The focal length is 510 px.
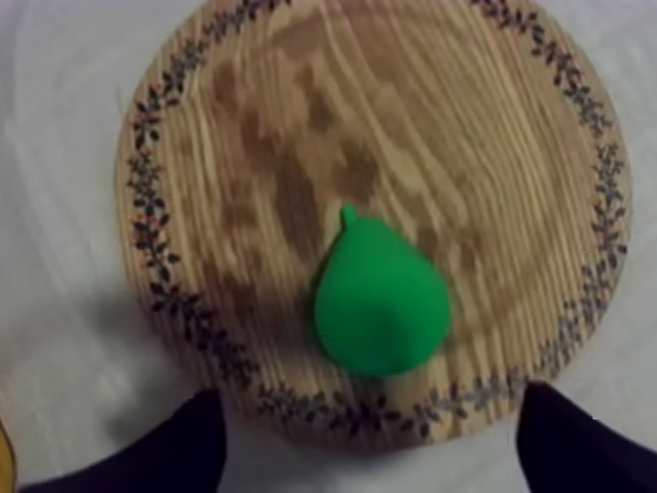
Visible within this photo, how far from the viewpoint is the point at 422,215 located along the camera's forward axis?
0.973ft

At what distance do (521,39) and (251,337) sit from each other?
10.19 inches

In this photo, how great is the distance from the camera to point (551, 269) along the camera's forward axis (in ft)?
0.94

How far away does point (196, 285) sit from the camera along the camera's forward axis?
0.982ft

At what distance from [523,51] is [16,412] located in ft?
1.43

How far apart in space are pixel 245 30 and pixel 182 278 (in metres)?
0.17

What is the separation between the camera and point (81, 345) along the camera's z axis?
0.31 m

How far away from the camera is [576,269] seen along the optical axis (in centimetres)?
28.6

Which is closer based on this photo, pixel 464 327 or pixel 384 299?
pixel 384 299

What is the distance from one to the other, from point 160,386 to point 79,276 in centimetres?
9.1

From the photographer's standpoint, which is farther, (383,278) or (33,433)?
(33,433)

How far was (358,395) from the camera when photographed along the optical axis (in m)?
0.29

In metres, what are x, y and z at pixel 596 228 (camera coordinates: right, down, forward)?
(0.168, -0.012, 0.288)

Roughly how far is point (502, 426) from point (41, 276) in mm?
322

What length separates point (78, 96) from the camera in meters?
0.32

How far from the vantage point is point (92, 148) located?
0.32m

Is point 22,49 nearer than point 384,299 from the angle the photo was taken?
No

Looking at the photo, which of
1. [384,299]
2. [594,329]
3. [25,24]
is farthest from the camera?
[25,24]

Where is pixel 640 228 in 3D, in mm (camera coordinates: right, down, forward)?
(205, -12, 289)

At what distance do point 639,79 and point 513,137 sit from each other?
118mm

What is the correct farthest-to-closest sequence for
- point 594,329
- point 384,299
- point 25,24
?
point 25,24 → point 594,329 → point 384,299

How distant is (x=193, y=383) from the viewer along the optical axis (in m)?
0.30

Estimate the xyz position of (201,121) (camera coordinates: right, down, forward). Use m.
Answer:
(-0.082, -0.080, 0.311)
